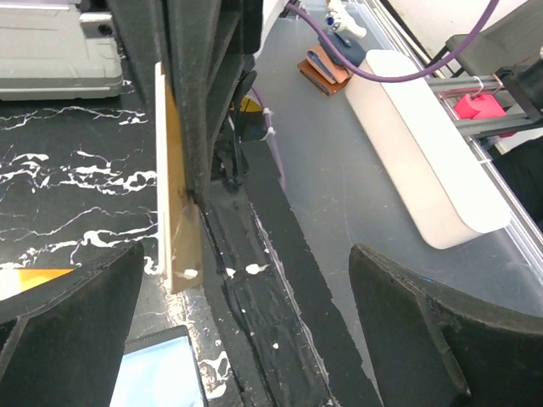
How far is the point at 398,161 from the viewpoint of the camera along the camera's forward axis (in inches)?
22.94

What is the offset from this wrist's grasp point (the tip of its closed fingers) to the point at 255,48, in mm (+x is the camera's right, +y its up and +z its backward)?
(4, 90, -20)

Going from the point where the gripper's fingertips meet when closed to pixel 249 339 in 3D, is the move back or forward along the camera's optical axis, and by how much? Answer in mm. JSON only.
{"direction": "forward", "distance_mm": 255}

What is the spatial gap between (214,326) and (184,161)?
309 millimetres

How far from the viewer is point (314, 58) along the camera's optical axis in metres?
0.64

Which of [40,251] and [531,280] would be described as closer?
[40,251]

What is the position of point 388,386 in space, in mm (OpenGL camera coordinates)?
(34, -54, -108)

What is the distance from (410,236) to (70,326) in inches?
21.36

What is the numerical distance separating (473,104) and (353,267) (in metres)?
0.79

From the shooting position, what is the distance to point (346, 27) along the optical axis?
731mm

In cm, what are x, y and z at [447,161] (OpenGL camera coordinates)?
(25.4, 6.1, -54.4)

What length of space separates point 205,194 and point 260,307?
1.044 feet

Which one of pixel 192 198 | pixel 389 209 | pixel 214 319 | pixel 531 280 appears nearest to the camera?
pixel 192 198

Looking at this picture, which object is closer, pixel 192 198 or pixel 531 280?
pixel 192 198

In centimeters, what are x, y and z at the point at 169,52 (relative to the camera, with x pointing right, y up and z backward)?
(-3.2, 4.7, -11.3)

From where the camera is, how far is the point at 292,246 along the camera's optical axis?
476 mm

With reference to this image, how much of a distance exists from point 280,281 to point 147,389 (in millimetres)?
189

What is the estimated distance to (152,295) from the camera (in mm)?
384

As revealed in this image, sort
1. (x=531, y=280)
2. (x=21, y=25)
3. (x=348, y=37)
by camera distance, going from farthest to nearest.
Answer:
(x=348, y=37) > (x=531, y=280) > (x=21, y=25)

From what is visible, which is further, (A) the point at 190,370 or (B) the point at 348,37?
(B) the point at 348,37

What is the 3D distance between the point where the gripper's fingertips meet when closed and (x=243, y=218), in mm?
324

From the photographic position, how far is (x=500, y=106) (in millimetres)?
848

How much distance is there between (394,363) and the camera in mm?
104

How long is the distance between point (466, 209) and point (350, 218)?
0.15 m

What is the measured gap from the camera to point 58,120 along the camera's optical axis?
439 mm

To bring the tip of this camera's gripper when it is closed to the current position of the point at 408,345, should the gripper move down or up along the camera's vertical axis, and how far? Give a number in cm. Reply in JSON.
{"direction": "down", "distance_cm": 1.7}

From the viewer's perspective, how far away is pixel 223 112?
0.15 meters
